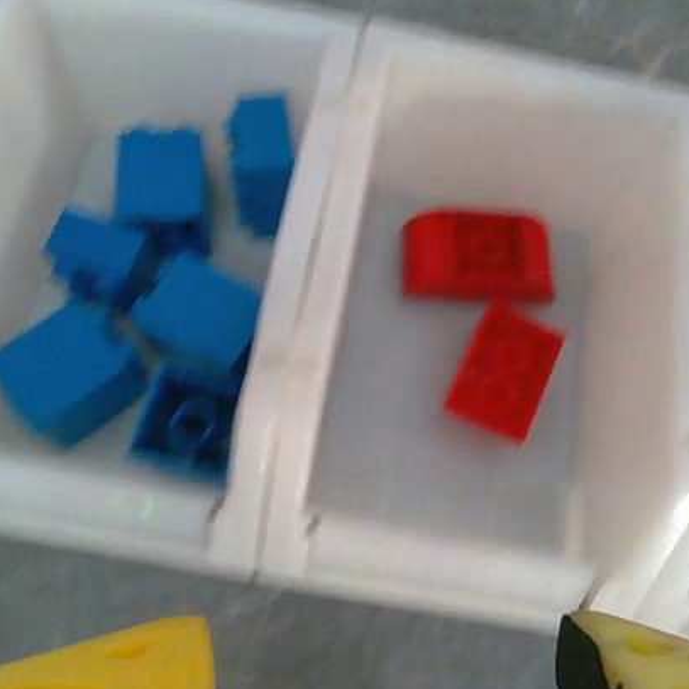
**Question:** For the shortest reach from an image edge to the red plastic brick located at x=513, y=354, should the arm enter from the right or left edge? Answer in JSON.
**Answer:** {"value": "right"}

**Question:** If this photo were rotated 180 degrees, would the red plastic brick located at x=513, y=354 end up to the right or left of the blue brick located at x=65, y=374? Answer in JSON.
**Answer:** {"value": "left"}

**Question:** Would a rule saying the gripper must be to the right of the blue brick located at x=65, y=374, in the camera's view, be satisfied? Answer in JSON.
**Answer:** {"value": "yes"}

